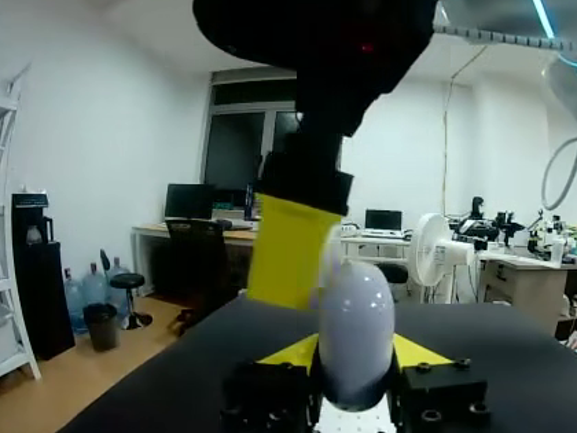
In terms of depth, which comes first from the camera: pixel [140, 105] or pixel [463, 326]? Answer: pixel [463, 326]
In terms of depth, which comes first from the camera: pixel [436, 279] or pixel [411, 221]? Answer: pixel [436, 279]
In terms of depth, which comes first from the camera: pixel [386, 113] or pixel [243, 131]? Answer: pixel [386, 113]
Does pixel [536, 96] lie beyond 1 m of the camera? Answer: yes
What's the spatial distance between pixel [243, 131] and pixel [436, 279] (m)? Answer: 2.75 m
